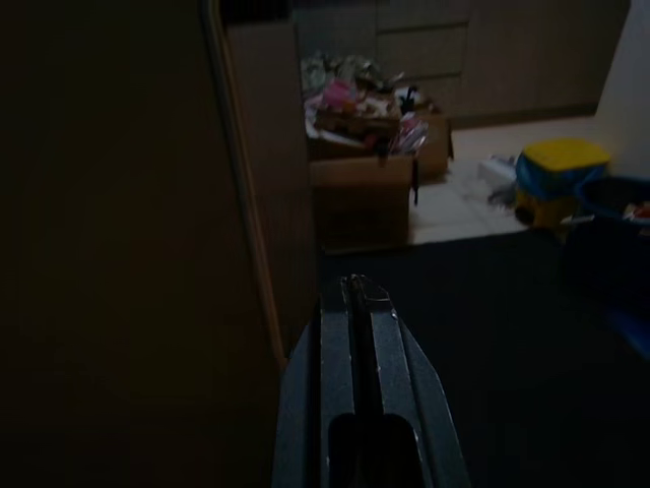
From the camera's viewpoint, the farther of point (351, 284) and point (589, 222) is point (589, 222).
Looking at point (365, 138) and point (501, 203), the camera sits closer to point (365, 138).
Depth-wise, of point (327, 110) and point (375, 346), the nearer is point (375, 346).
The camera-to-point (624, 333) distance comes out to 1042 mm.
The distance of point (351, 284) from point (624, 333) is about 1218 mm.
